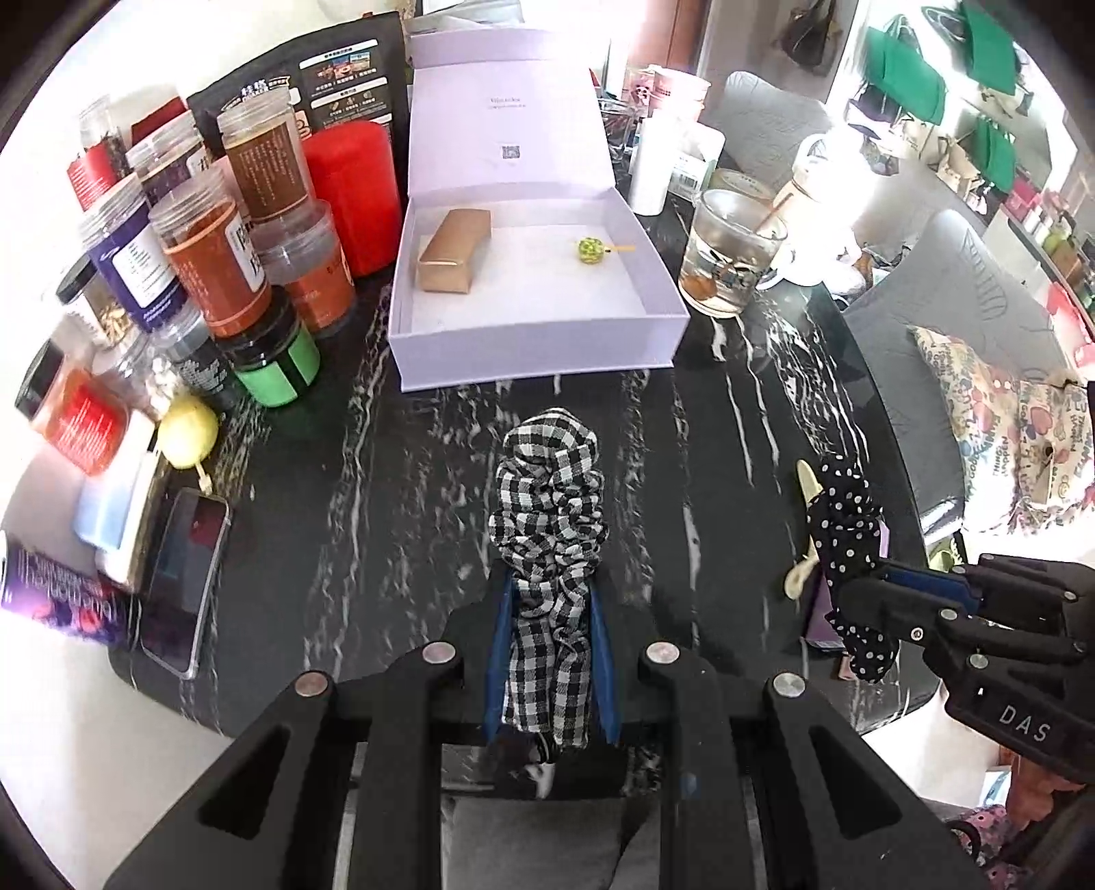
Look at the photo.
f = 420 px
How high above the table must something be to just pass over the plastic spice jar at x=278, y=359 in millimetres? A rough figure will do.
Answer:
75 millimetres
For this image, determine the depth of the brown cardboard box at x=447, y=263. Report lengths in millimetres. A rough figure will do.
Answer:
329 millimetres
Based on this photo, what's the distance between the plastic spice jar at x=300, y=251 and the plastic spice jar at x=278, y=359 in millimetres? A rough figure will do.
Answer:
87 millimetres
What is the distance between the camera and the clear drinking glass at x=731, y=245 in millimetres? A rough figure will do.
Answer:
290 millimetres
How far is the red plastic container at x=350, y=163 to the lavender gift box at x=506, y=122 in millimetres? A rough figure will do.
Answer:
200 millimetres
